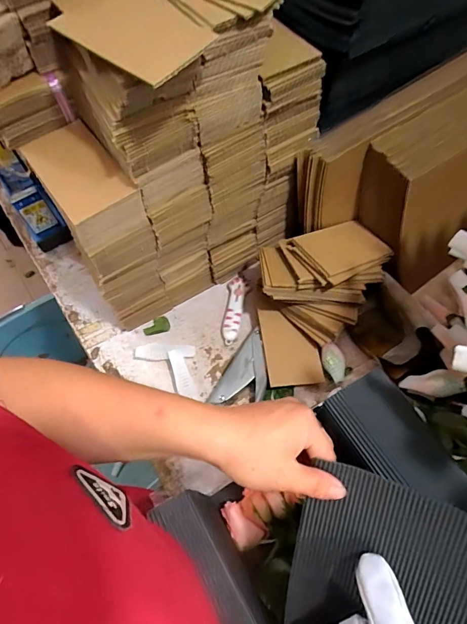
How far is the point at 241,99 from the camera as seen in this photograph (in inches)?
16.44

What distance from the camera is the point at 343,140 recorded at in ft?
1.62

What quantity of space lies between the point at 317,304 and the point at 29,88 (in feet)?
1.43

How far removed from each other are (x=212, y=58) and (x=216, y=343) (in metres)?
0.37

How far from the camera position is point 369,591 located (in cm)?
27.1

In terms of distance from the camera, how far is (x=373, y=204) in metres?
0.57

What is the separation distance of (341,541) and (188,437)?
155 mm

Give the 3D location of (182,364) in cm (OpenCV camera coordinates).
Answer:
(-7.7, 7.8, 58.1)

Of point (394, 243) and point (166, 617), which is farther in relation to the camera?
point (394, 243)

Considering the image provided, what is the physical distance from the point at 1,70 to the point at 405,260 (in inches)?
21.82

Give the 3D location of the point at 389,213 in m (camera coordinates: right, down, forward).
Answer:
(0.220, -0.139, 0.545)

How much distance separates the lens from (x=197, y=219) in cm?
50.5

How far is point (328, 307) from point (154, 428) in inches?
13.60

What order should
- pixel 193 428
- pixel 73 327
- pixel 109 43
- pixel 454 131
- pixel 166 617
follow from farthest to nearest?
pixel 73 327
pixel 454 131
pixel 109 43
pixel 193 428
pixel 166 617

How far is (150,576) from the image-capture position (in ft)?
0.62

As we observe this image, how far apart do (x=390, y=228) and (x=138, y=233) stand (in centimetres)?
35.3

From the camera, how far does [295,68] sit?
42.9 centimetres

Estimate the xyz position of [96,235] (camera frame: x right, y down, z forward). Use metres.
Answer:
(-0.153, -0.085, 0.430)

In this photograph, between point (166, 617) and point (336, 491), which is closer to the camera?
point (166, 617)

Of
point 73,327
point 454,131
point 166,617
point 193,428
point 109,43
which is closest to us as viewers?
point 166,617

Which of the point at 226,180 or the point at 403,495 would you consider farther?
the point at 226,180

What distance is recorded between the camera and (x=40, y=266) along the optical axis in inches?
27.05

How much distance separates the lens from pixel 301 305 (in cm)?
55.5
